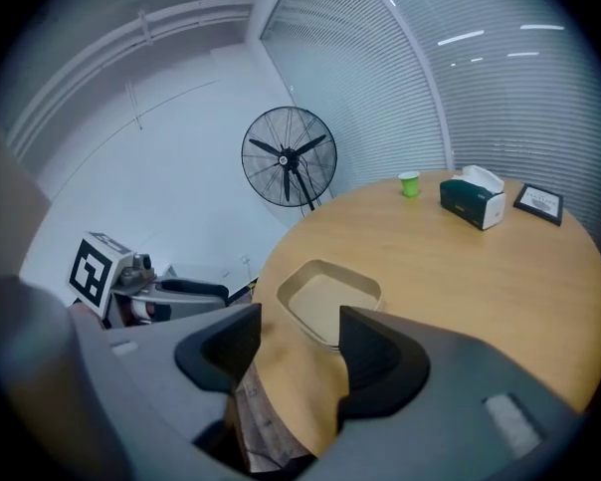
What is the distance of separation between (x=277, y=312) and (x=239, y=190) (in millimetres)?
1314

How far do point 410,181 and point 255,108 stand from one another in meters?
1.546

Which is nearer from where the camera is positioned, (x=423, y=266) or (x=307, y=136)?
(x=423, y=266)

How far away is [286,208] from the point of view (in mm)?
1597

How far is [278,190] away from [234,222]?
1.806 ft

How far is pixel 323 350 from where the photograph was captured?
0.204 metres

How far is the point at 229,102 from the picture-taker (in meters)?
1.024

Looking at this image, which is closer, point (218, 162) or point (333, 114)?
point (333, 114)

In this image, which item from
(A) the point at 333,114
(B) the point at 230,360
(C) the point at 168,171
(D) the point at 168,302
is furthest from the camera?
(C) the point at 168,171

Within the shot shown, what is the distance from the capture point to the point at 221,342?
0.182 feet

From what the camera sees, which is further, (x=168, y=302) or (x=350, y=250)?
(x=350, y=250)

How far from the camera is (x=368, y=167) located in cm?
97.7

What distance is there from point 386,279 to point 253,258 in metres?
1.488

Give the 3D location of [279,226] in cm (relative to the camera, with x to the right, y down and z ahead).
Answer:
(-23.3, -15.2, 162.3)

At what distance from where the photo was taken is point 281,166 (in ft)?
3.617

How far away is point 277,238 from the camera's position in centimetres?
165.3

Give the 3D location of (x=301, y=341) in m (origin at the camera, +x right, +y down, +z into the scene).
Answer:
(0.003, 0.172, 0.232)

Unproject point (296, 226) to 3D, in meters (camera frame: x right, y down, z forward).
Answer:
(-0.020, -0.062, 0.662)

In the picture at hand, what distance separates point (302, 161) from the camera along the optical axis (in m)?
1.141

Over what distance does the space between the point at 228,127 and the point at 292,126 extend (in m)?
0.680

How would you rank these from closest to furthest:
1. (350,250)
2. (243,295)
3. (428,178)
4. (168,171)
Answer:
(350,250) → (428,178) → (168,171) → (243,295)

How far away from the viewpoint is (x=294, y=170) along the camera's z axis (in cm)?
114.1

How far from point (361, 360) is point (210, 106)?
180.0 centimetres
